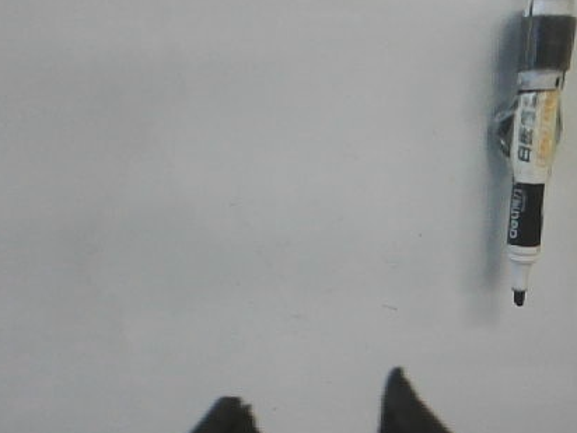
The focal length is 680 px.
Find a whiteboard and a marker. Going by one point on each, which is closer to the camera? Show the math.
Whiteboard: pixel (163, 199), depth ≈ 33.1 cm
Marker: pixel (549, 21), depth ≈ 27.8 cm
Compare the depths: 27.8 < 33.1
Closer: marker
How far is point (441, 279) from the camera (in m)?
0.344
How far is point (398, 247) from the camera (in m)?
0.338
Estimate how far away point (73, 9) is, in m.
0.301
